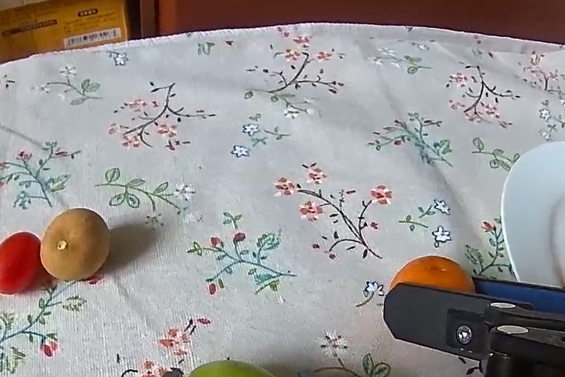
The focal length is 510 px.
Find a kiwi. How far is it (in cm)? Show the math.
Pixel: (75, 242)
Opposite edges: (75, 208), (75, 280)
Size in pixels = 280 - 208 = 72 px
Actual size: about 2.7 cm
Distance = focal length * actual size / size in pixels = 510 * 2.7 / 72 = 19.1 cm
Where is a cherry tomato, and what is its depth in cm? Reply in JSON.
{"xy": [14, 270], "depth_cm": 18.3}
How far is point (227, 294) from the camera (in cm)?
19.9
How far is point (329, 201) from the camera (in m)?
0.233
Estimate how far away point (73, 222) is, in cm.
18.5
